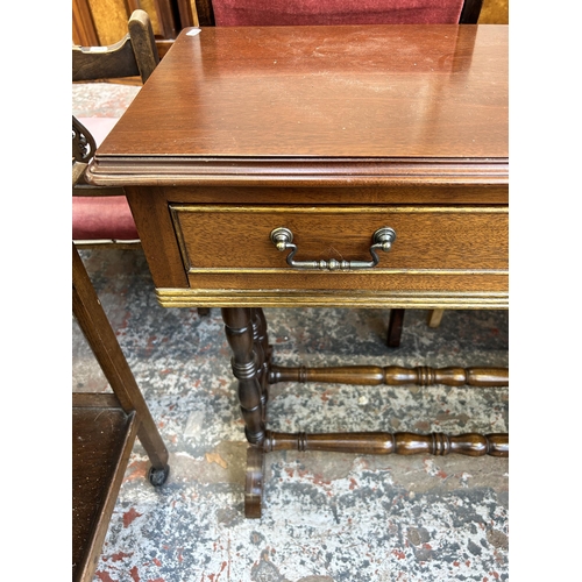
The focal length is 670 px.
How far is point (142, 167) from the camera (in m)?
0.664
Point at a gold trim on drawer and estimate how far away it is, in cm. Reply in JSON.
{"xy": [327, 299], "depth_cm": 77.5}
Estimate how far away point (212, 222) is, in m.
0.714
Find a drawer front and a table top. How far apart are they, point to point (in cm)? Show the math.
Drawer front: at (345, 239), depth ≈ 71.8 cm
Table top: at (317, 105), depth ≈ 73.4 cm
Difference across the image ≈ 15.1 cm
Depth difference = 73.4 - 71.8 = 1.6 cm
Total distance = sqrt(difference across the image^2 + depth difference^2) = sqrt(15.1^2 + 1.6^2) = 15.2 cm
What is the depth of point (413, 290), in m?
0.768
